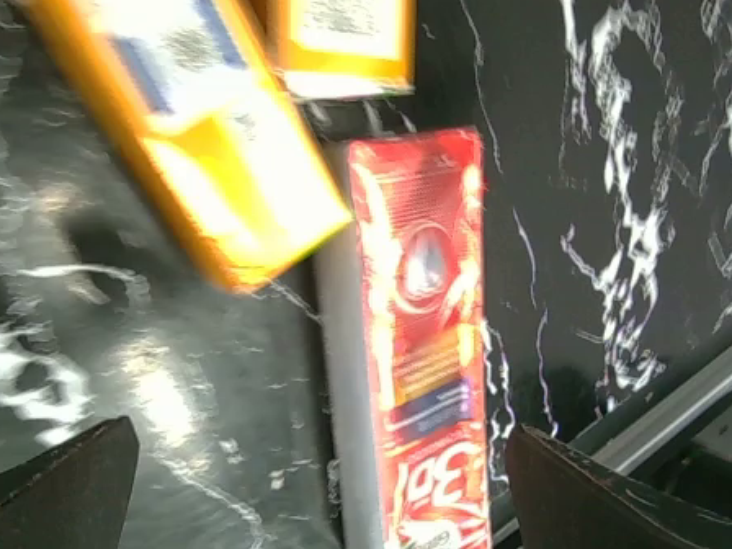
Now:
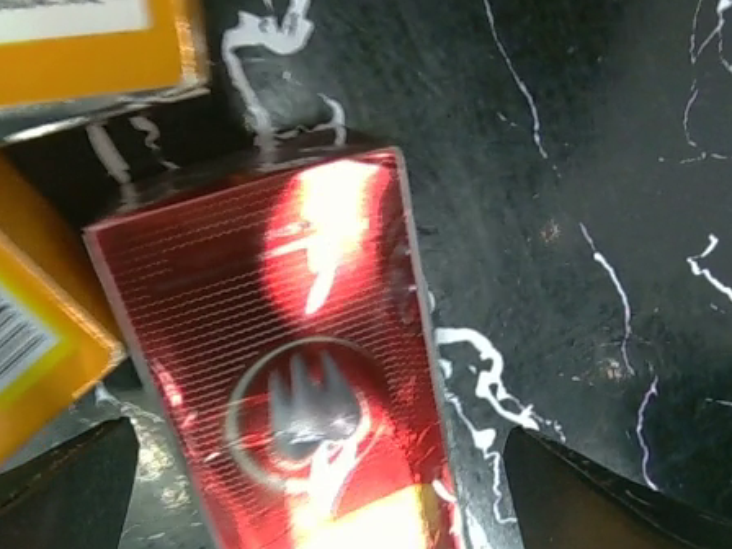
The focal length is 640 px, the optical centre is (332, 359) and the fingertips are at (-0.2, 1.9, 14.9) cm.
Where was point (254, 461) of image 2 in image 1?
[398, 286]
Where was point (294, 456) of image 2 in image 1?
[416, 291]
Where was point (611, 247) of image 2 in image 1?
[527, 224]
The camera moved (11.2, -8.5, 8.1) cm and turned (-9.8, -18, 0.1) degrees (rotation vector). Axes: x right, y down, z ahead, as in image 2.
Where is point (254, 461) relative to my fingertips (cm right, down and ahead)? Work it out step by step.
Same point in image 1: (398, 286)
Lens distortion: small
Corrected for the turn = (398, 286) rotated by (9.8, 18, -0.1) degrees = (623, 159)
Shift in x = 623 - 254 = 369 px
Pixels from centre = 623 - 332 = 291 px
Depth = (focal length * move right - pixels from centre * move ahead) / shift = (640 * 11.2 - 291 * 8.1) / 369 = (7168 - 2357.1) / 369 = 4810.9 / 369 = 13.0 cm
Right of the camera = (x - centre x) * depth / focal length = (254 - 332) * 13.0 / 640 = -1.6 cm
Down from the camera = (y - centre y) * depth / focal length = (461 - 359) * 13.0 / 640 = 2.1 cm
From the fingertips = (right, down, depth) - fingertips = (-1.6, 2.1, 13.0) - (-0.2, 1.9, 14.9) = (-1.4, 0.2, -1.9) cm
Would the fingertips close on that exact spot? maybe
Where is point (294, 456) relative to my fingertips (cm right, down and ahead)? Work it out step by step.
Same point in image 1: (416, 291)
Lens distortion: small
Corrected for the turn = (416, 291) rotated by (9.8, 18, -0.1) degrees = (645, 163)
Shift in x = 645 - 294 = 351 px
Pixels from centre = 645 - 332 = 313 px
Depth = (focal length * move right - pixels from centre * move ahead) / shift = (640 * 11.2 - 313 * 8.1) / 351 = (7168 - 2535.3) / 351 = 4632.7 / 351 = 13.2 cm
Right of the camera = (x - centre x) * depth / focal length = (294 - 332) * 13.2 / 640 = -0.8 cm
Down from the camera = (y - centre y) * depth / focal length = (456 - 359) * 13.2 / 640 = 2.0 cm
From the fingertips = (right, down, depth) - fingertips = (-0.8, 2.0, 13.2) - (-0.2, 1.9, 14.9) = (-0.6, 0.1, -1.7) cm
Would the fingertips close on that exact spot? maybe
